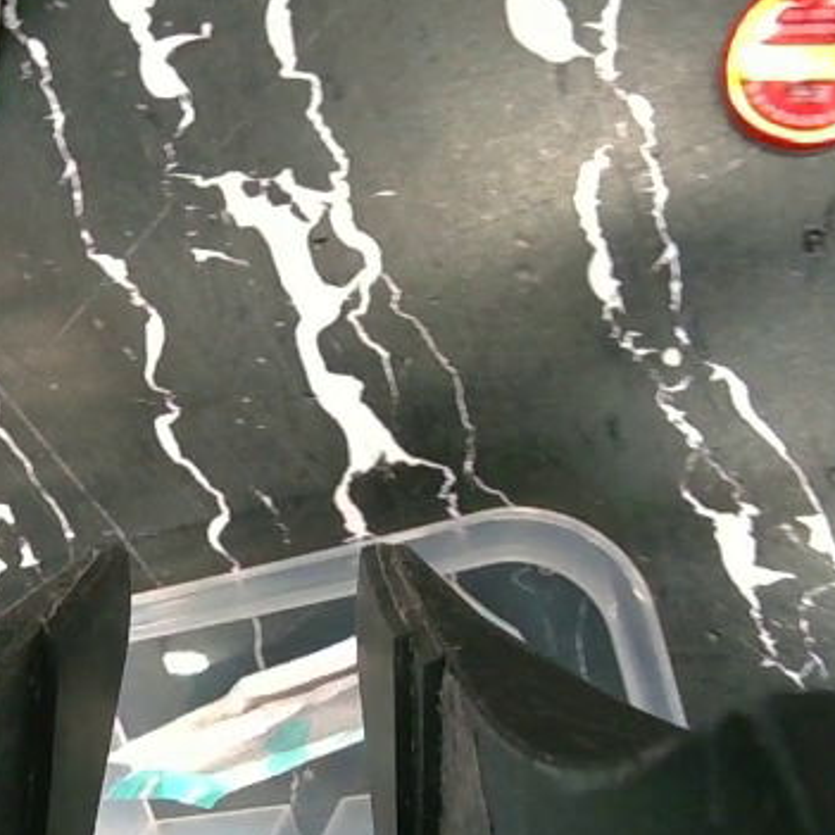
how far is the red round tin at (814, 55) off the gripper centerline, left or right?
Right by 8.6cm.
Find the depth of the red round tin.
13.7cm.
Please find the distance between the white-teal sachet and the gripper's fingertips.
6.3cm.
